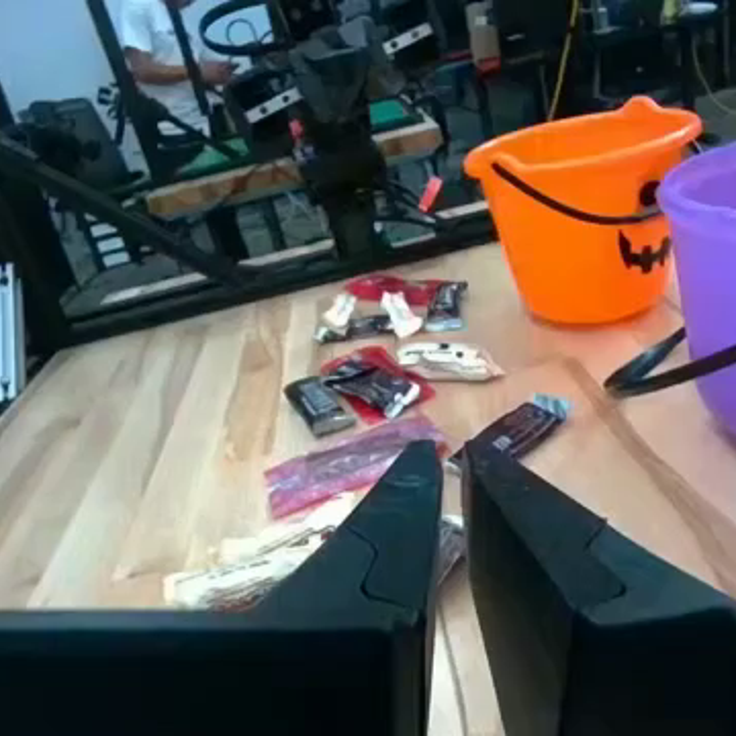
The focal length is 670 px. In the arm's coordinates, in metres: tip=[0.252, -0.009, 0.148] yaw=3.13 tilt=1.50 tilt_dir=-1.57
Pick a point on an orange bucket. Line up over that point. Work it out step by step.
Orange bucket: pixel (569, 170)
Going straight down, the gripper lands: below the picture
Gap right in the picture ~ 0.097 m
Gap up in the picture ~ 0.349 m
Picture right, in the arm's axes = (cos(yaw), sin(yaw)) = (cos(3.13), sin(3.13)) = (-1.000, 0.012)
Picture up, in the arm's axes = (-sin(yaw), cos(yaw)) = (-0.012, -1.000)
Move = gap right * picture right + gap up * picture up = 0.097 * (-1.000, 0.012) + 0.349 * (-0.012, -1.000) = (-0.101, -0.348) m
Goal = tip + move = (0.252, -0.009) + (-0.101, -0.348) = (0.151, -0.357) m
Distance to move = sqrt((-0.101)**2 + (-0.348)**2) = 0.362 m
Lined up before the move (within 0.02 m)? 0.362 >= 0.02, so no
